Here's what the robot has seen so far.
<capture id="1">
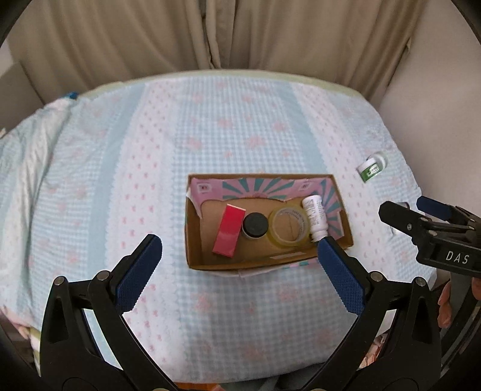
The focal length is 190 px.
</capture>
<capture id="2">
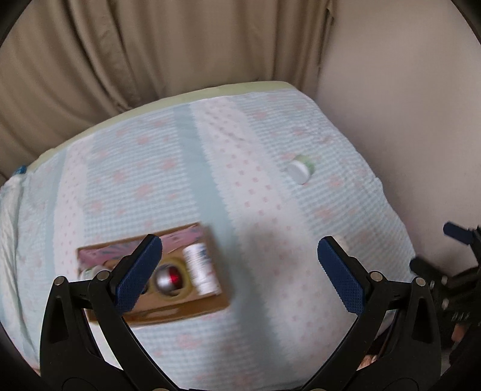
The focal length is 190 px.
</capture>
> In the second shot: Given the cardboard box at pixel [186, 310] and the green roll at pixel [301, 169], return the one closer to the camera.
the cardboard box
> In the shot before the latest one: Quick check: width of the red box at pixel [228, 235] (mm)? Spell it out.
forty-one millimetres
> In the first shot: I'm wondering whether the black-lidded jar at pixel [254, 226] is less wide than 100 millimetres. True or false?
true
